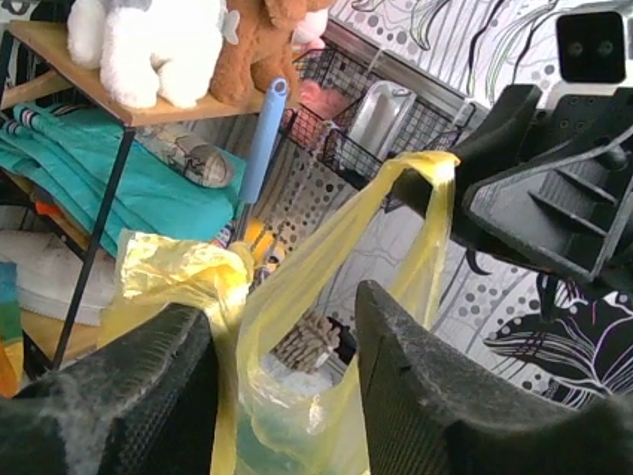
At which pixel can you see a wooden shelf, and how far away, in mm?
(x=90, y=76), 557 mm
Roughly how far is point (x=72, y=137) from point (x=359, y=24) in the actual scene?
488 mm.
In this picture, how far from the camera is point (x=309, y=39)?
837 mm.
